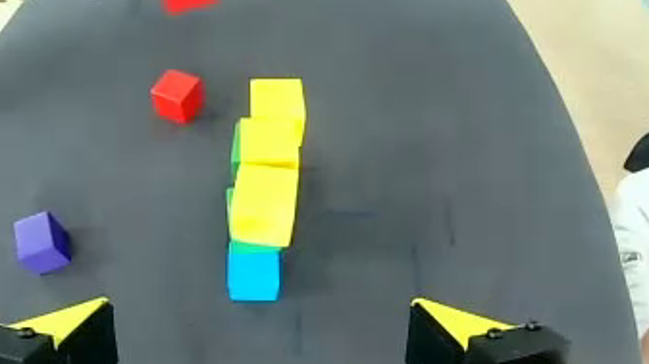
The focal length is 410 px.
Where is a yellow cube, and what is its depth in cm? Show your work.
Location: (266, 191)
Endpoints: (259, 243), (267, 167)
Apparent span = sqrt((267 - 259)^2 + (243 - 167)^2) = 76 px
True span: about 3.8 cm
Depth = focal length * true span / apparent span = 410 * 3.8 / 76 = 20.5 cm
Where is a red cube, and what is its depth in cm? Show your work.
Location: (176, 91)
Endpoints: (152, 88), (202, 105)
Apparent span = sqrt((202 - 152)^2 + (105 - 88)^2) = 53 px
True span: about 4.3 cm
Depth = focal length * true span / apparent span = 410 * 4.3 / 53 = 33.3 cm
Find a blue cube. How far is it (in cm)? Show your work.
Location: (253, 264)
Endpoints: (228, 271), (280, 271)
Apparent span = 280 - 228 = 52 px
True span: about 3.1 cm
Depth = focal length * true span / apparent span = 410 * 3.1 / 52 = 24.4 cm
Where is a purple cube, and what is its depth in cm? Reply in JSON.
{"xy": [43, 245], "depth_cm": 23.3}
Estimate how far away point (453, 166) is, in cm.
31.7
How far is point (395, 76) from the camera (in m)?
0.38
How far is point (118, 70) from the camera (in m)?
0.37
